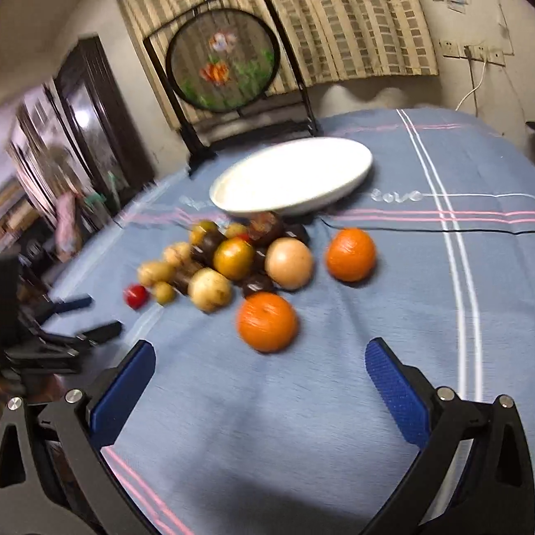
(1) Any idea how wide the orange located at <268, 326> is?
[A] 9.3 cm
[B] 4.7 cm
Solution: [B] 4.7 cm
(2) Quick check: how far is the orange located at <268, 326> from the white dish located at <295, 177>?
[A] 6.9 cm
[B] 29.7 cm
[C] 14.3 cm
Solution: [B] 29.7 cm
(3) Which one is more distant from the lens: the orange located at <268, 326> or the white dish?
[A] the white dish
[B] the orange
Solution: [A] the white dish
